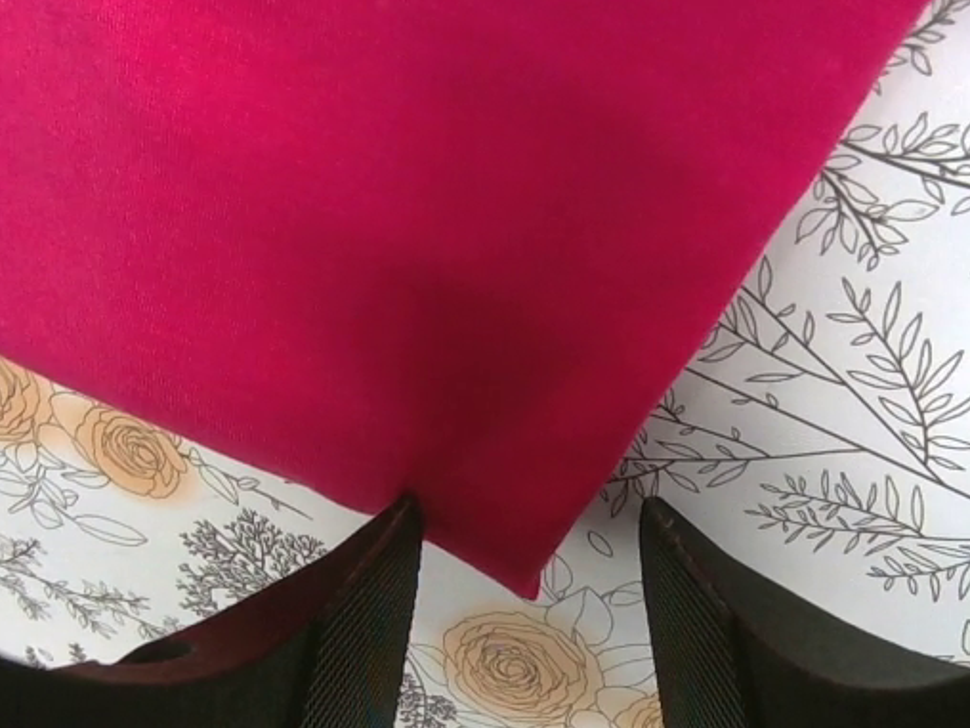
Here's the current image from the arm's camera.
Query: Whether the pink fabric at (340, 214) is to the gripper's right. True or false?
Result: False.
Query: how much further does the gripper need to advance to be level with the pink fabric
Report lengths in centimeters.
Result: Approximately 2.4 cm.
